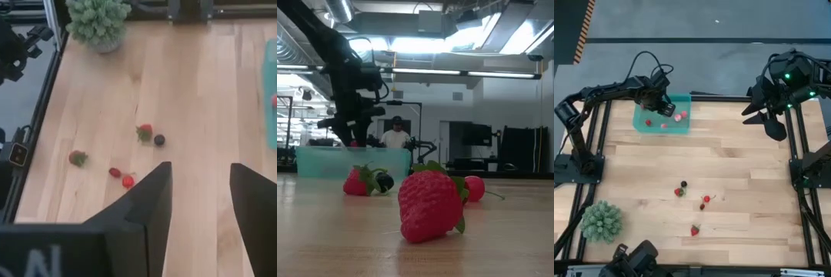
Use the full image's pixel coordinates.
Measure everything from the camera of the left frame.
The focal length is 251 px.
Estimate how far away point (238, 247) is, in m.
0.47
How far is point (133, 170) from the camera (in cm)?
54.0
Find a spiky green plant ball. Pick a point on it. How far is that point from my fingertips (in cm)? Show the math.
Where the fingertips would meet: at (199, 181), depth ≈ 10.9 cm
Spiky green plant ball: at (98, 18), depth ≈ 56.5 cm
Forward = object depth - fingertip depth = 56.5 - 10.9 = 45.6 cm
Right of the fingertips ≈ -18.7 cm
Down from the fingertips ≈ -29.1 cm
Distance = √(forward² + right² + down²) = √(45.6² + (-18.7)² + (-29.1)²) = 57.2 cm
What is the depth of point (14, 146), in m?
0.53
